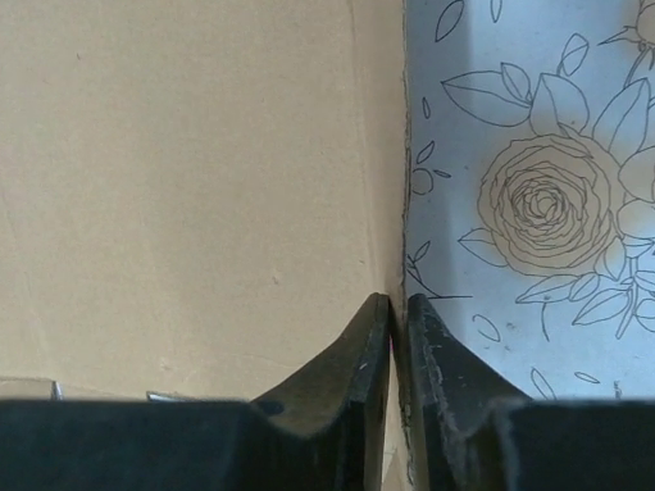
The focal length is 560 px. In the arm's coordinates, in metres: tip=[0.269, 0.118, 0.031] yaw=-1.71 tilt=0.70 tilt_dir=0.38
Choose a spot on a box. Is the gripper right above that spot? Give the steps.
Box: pixel (130, 109)
Going straight down, the gripper lands at: (433, 272)
Error right in the picture ≈ -0.113 m
Error up in the picture ≈ 0.050 m
Picture right, in the arm's axes = (cos(yaw), sin(yaw)) = (cos(-1.71), sin(-1.71)) = (-0.139, -0.990)
Picture up, in the arm's axes = (-sin(yaw), cos(yaw)) = (0.990, -0.139)
Move = error right * picture right + error up * picture up = -0.113 * (-0.139, -0.990) + 0.050 * (0.990, -0.139) = (0.065, 0.105) m
Target = tip + move = (0.269, 0.118) + (0.065, 0.105) = (0.334, 0.223) m
Distance to move = sqrt(0.065^2 + 0.105^2) = 0.123 m
Lined up (within 0.02 m)? 0.123 >= 0.02, so no
